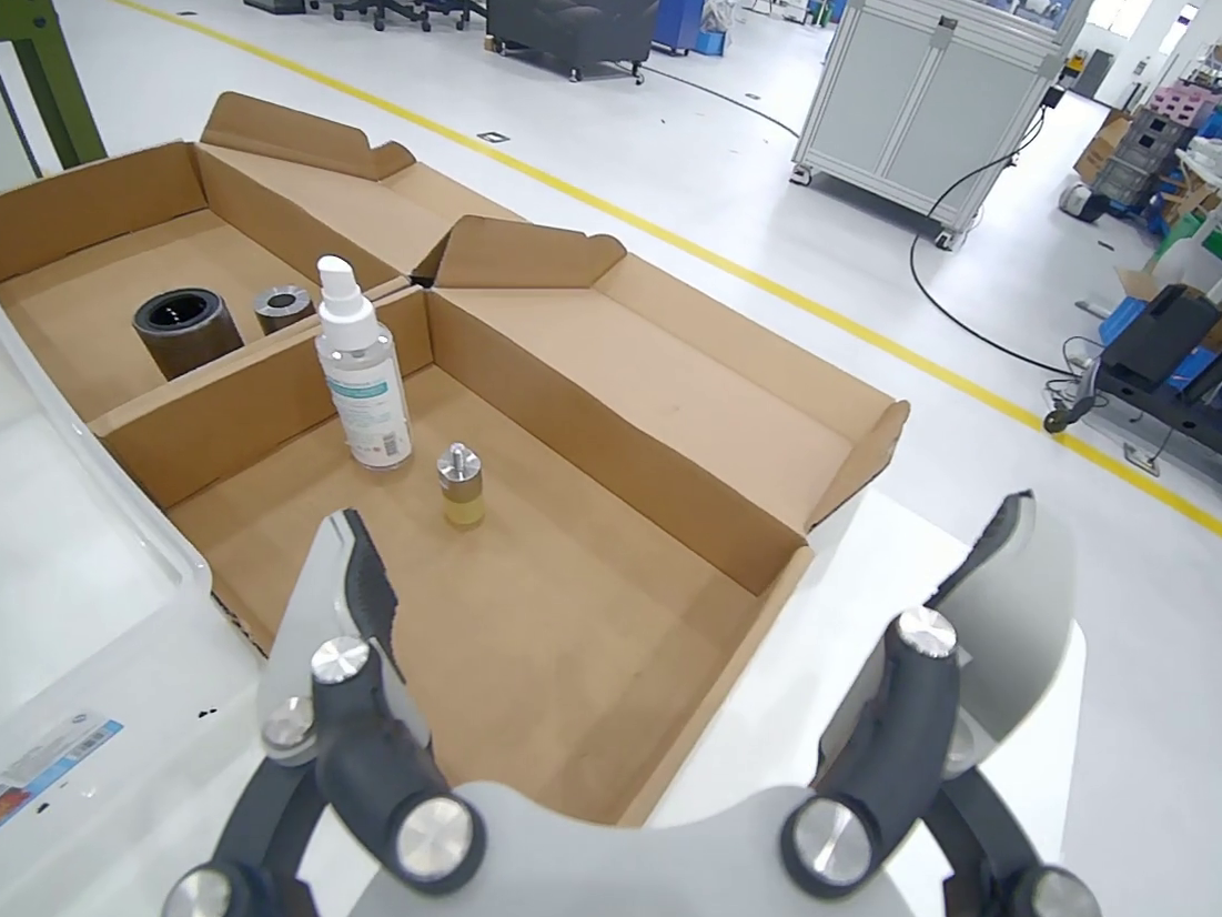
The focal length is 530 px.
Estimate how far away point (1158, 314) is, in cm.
158.5
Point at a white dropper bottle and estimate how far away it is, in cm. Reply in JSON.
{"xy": [352, 344], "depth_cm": 28.5}
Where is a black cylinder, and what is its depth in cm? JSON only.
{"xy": [184, 328], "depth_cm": 31.2}
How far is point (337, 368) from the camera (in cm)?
29.4
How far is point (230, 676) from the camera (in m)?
0.242
